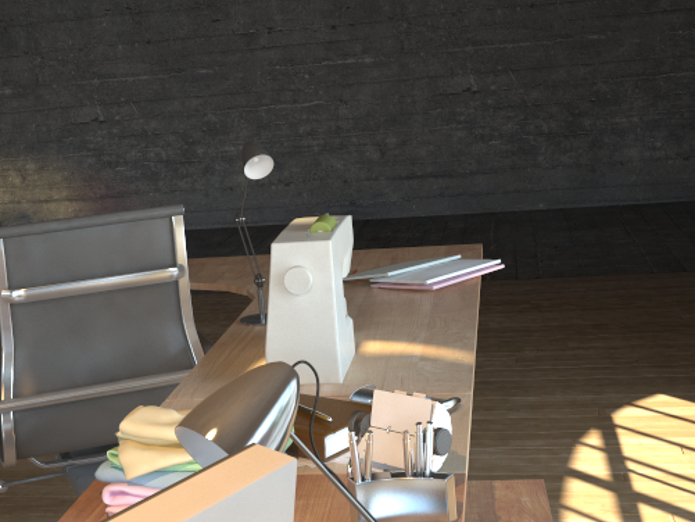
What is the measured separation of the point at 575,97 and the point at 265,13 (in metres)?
2.45

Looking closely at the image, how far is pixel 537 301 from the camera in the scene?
610 cm

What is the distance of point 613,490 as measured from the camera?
3.66 meters

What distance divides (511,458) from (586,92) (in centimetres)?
583

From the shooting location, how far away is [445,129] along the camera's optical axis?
951 centimetres

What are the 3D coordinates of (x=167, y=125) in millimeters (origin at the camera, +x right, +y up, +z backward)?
(-1452, 1090, -9763)

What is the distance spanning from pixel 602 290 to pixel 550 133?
11.1ft

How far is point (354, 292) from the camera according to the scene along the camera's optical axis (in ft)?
9.92

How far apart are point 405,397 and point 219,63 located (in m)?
8.20

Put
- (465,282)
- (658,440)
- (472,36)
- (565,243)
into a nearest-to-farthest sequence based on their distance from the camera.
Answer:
(465,282) → (658,440) → (565,243) → (472,36)

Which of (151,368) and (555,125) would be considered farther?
(555,125)

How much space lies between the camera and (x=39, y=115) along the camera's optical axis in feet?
32.4

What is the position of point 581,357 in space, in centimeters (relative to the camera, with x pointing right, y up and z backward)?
(93, -38, -507)

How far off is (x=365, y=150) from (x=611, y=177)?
1848mm

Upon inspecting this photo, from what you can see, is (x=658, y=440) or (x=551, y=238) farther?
(x=551, y=238)

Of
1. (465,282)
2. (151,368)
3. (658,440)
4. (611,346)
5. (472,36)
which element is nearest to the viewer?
(151,368)

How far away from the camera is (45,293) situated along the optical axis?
8.68ft

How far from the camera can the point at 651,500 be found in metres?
3.58

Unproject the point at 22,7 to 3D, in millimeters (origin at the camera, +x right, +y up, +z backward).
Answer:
(-2650, 2069, -9716)

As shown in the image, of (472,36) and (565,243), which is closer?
(565,243)

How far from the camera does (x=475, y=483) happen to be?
7.17ft

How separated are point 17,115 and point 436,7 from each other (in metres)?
3.53

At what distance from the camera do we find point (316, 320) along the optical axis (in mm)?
2224
